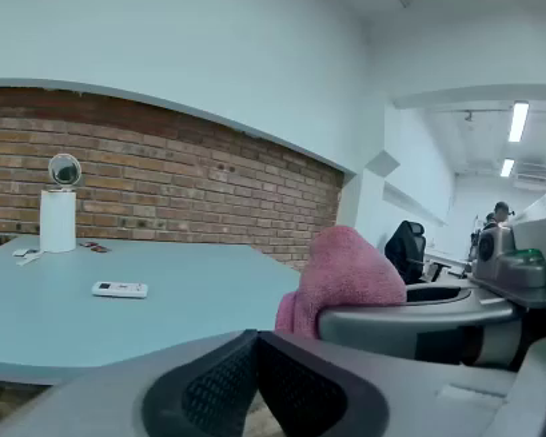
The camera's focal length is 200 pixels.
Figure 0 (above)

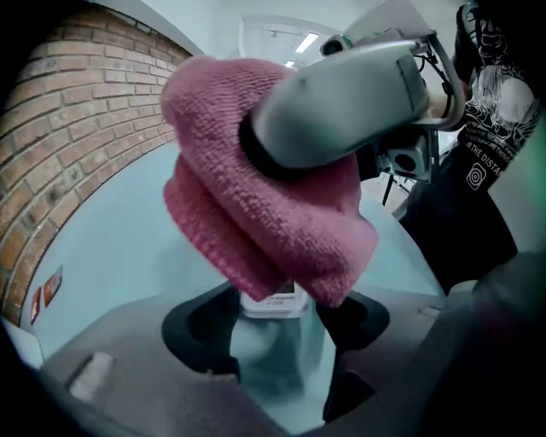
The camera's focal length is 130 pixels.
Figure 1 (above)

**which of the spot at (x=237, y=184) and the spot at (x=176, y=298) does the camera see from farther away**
The spot at (x=176, y=298)

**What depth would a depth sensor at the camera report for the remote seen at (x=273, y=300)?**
6.4 cm

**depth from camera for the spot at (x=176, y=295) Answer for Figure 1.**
8.6 cm

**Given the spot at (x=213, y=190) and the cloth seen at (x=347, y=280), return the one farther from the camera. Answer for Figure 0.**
The spot at (x=213, y=190)

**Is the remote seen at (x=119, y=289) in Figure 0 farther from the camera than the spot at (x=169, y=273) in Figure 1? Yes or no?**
Yes

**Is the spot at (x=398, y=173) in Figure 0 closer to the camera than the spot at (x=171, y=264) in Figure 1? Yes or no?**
No

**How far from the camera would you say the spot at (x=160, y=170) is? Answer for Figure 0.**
89.8 cm

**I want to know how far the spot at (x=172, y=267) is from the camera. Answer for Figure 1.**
10.3 cm

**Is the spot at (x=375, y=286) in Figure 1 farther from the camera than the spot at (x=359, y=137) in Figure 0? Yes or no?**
No

